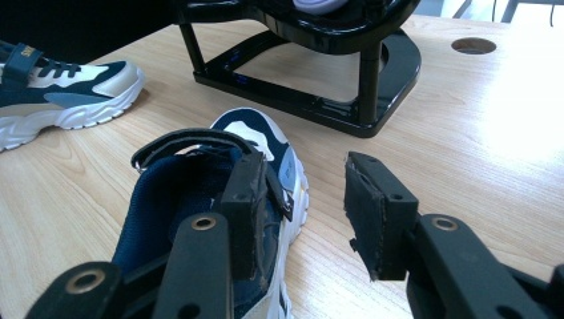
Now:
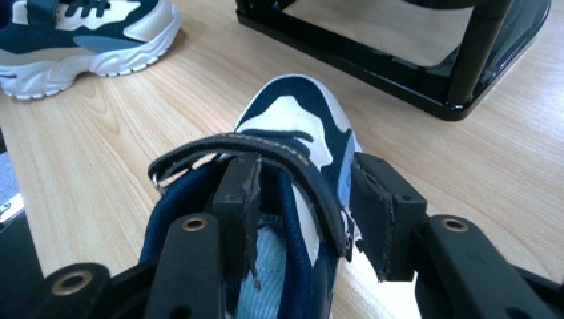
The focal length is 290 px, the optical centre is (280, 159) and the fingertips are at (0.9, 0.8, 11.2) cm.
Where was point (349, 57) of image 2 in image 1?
[286, 100]
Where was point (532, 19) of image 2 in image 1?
[410, 69]
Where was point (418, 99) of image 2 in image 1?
[340, 124]
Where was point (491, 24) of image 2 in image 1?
[372, 64]
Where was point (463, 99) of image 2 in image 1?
[370, 120]
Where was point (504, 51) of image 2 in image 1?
[394, 89]
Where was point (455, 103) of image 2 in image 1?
[366, 123]
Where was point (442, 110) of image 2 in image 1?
[358, 131]
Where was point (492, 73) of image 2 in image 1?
[389, 103]
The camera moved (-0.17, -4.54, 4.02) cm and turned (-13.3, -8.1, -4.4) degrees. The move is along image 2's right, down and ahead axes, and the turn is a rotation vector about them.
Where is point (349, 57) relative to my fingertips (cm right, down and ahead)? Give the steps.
Match in image 1: (286, 100)
Lens distortion: small
Without the rotation = (286, 100) rotated by (13.3, 8.1, 4.4) degrees = (337, 26)
Parallax in y = 26 - 57 = -31 px
Pixels from centre = 26 - 159 = -133 px
Depth = (focal length × move down - pixels from centre × move ahead) / parallax = (290 × (-4.54) - (-133) × 4.02) / (-31) = (-1316.6 - (-534.66)) / (-31) = -781.94 / (-31) = 25.2 cm
Right of the camera = (x - centre x) × depth / focal length = (349 - 280) × 25.2 / 290 = 6.0 cm
Down from the camera = (y - centre y) × depth / focal length = (57 - 159) × 25.2 / 290 = -8.9 cm
Offset = (right, down, depth) - fingertips = (6.0, -8.9, 25.2) - (0.9, 0.8, 11.2) = (5.1, -9.7, 14.0) cm
Between the fingers? no
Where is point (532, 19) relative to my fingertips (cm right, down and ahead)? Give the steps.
Match in image 1: (410, 69)
Lens distortion: small
Without the rotation = (410, 69) rotated by (13.3, 8.1, 4.4) degrees = (492, -10)
Parallax in x = 492 - 532 = -40 px
Pixels from centre = 492 - 280 = 212 px
Depth = (focal length × move right - pixels from centre × move ahead) / parallax = (290 × (-0.17) - 212 × 4.02) / (-40) = (-49.3 - 852.24) / (-40) = -901.54 / (-40) = 22.5 cm
Right of the camera ≈ 19.7 cm
Down from the camera ≈ -11.0 cm
Offset = (right, down, depth) - fingertips = (19.7, -11.0, 22.5) - (0.9, 0.8, 11.2) = (18.8, -11.8, 11.3) cm
Between the fingers? no
